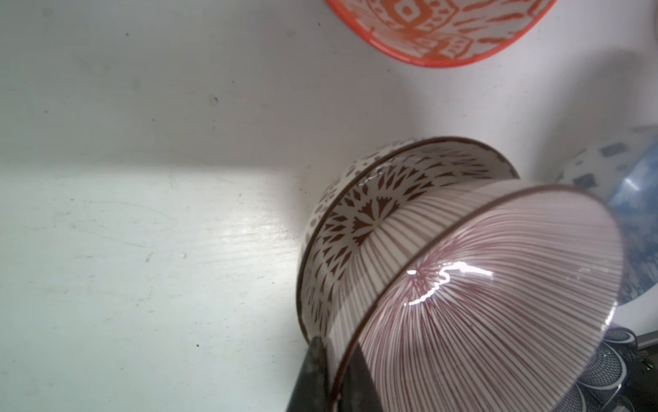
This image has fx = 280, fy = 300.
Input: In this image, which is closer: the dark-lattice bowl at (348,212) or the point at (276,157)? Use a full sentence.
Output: Depth-wise, of the dark-lattice bowl at (348,212) and the point at (276,157), the nearer is the dark-lattice bowl at (348,212).
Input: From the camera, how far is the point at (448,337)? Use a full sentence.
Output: In camera coordinates, the point at (448,337) has a depth of 15 centimeters.
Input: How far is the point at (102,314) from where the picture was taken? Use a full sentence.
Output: In camera coordinates, the point at (102,314) has a depth of 15 centimeters.
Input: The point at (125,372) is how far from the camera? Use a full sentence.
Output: The point at (125,372) has a depth from the camera of 17 centimeters.
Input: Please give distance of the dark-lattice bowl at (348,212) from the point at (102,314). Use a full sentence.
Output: The distance of the dark-lattice bowl at (348,212) from the point at (102,314) is about 14 centimeters.
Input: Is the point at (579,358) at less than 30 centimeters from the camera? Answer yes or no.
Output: Yes
